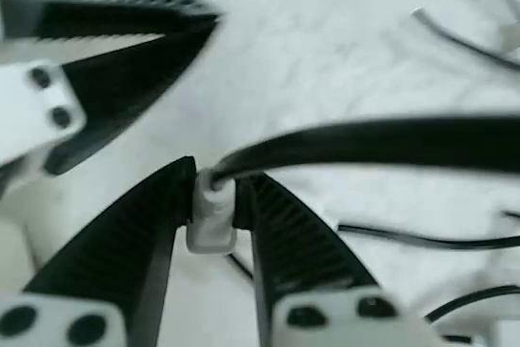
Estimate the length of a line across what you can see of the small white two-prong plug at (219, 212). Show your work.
Physical span ≈ 1.2 cm
Endpoints: (192, 212), (234, 212)
Span in pixels = 234 − 192 = 42 px
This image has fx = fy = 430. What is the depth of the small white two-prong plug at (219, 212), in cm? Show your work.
Depth = focal length × physical span / span in pixels = 430 × 1.2 / 42 = 12.3 cm
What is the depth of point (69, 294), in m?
0.079
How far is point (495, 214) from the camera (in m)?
0.223
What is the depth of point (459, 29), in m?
0.275
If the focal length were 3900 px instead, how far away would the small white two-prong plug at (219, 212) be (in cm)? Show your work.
Depth = focal length × physical span / span in pixels = 3900 × 1.2 / 42 = 111.4 cm
